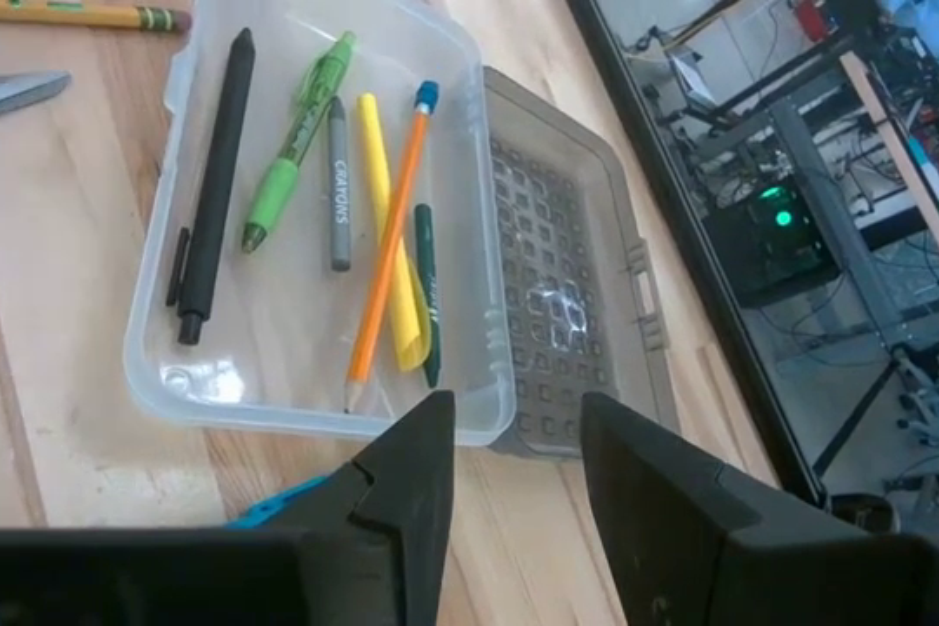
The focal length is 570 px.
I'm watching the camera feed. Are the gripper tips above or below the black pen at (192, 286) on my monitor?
Below.
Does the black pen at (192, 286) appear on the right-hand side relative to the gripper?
No.
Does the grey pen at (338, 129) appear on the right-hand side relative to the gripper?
No.
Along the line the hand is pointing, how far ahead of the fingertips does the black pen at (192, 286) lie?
3.2in.
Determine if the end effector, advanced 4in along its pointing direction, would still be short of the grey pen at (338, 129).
Yes.
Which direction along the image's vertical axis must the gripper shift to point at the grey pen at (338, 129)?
Up.
